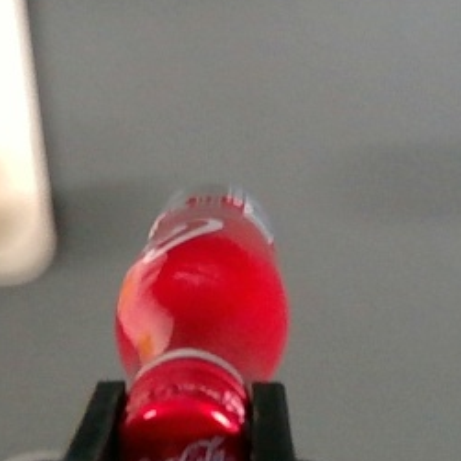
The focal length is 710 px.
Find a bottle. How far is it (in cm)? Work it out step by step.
Position in the image: (201, 305)
Edges: (120, 351), (281, 351)
Size in pixels = 281 - 120 = 161 px
Physical size: about 4.3 cm
Distance = focal length * physical size / size in pixels = 710 * 4.3 / 161 = 19.0 cm
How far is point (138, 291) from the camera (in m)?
0.18
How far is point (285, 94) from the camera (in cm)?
45.9
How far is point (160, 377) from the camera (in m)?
0.14
